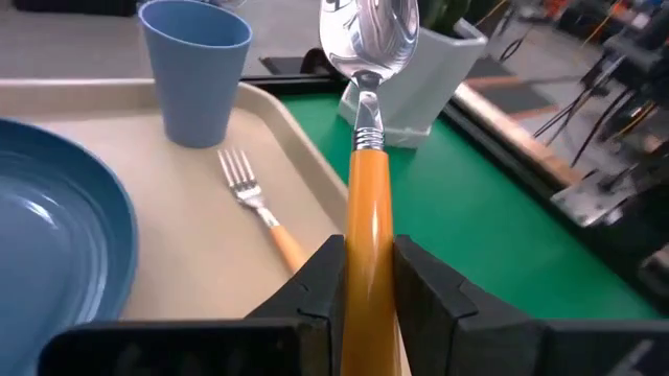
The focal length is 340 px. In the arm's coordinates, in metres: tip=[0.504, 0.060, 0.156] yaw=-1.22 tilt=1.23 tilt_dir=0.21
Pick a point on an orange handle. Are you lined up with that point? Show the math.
Orange handle: at (370, 348)
Where the gripper would land if lowered vertically: (369, 250)
Offset right in the picture ≈ -0.002 m
Offset up in the picture ≈ -0.031 m
Picture right, in the arm's axes = (cos(yaw), sin(yaw)) = (cos(-1.22), sin(-1.22)) = (0.344, -0.939)
Picture up, in the arm's axes = (-sin(yaw), cos(yaw)) = (0.939, 0.344)
Move = offset right × picture right + offset up × picture up = -0.002 × (0.344, -0.939) + (-0.031) × (0.939, 0.344) = (-0.030, -0.009) m
Target = tip + move = (0.504, 0.060) + (-0.030, -0.009) = (0.474, 0.051) m
Distance to move = √((-0.030)² + (-0.009)²) = 0.031 m
Lined up (within 0.02 m)? 0.031 ≥ 0.02, so no
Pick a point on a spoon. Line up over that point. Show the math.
Spoon: at (368, 26)
Where the gripper would land if lowered vertically: (369, 250)
Offset right in the picture ≈ -0.014 m
Offset up in the picture ≈ 0.080 m
Picture right, in the arm's axes = (cos(yaw), sin(yaw)) = (cos(-1.22), sin(-1.22)) = (0.344, -0.939)
Picture up, in the arm's axes = (-sin(yaw), cos(yaw)) = (0.939, 0.344)
Move = offset right × picture right + offset up × picture up = -0.014 × (0.344, -0.939) + 0.080 × (0.939, 0.344) = (0.070, 0.041) m
Target = tip + move = (0.504, 0.060) + (0.070, 0.041) = (0.574, 0.101) m
Distance to move = √(0.070² + 0.041²) = 0.081 m
Lined up before moving (within 0.02 m)? 0.081 ≥ 0.02, so no
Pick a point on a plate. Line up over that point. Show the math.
Plate: at (68, 225)
Where the gripper would land if lowered vertically: (369, 250)
Offset right in the picture ≈ -0.149 m
Offset up in the picture ≈ 0.084 m
Picture right, in the arm's axes = (cos(yaw), sin(yaw)) = (cos(-1.22), sin(-1.22)) = (0.344, -0.939)
Picture up, in the arm's axes = (-sin(yaw), cos(yaw)) = (0.939, 0.344)
Move = offset right × picture right + offset up × picture up = -0.149 × (0.344, -0.939) + 0.084 × (0.939, 0.344) = (0.028, 0.169) m
Target = tip + move = (0.504, 0.060) + (0.028, 0.169) = (0.532, 0.229) m
Distance to move = √(0.028² + 0.169²) = 0.171 m
Lined up before moving (within 0.02 m)? 0.171 ≥ 0.02, so no
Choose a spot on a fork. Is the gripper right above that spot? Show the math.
Fork: at (243, 183)
Where the gripper would land if lowered vertically: (369, 250)
Offset right in the picture ≈ -0.050 m
Offset up in the picture ≈ 0.167 m
Picture right, in the arm's axes = (cos(yaw), sin(yaw)) = (cos(-1.22), sin(-1.22)) = (0.344, -0.939)
Picture up, in the arm's axes = (-sin(yaw), cos(yaw)) = (0.939, 0.344)
Move = offset right × picture right + offset up × picture up = -0.050 × (0.344, -0.939) + 0.167 × (0.939, 0.344) = (0.140, 0.104) m
Target = tip + move = (0.504, 0.060) + (0.140, 0.104) = (0.644, 0.164) m
Distance to move = √(0.140² + 0.104²) = 0.174 m
Lined up (within 0.02 m)? 0.174 ≥ 0.02, so no
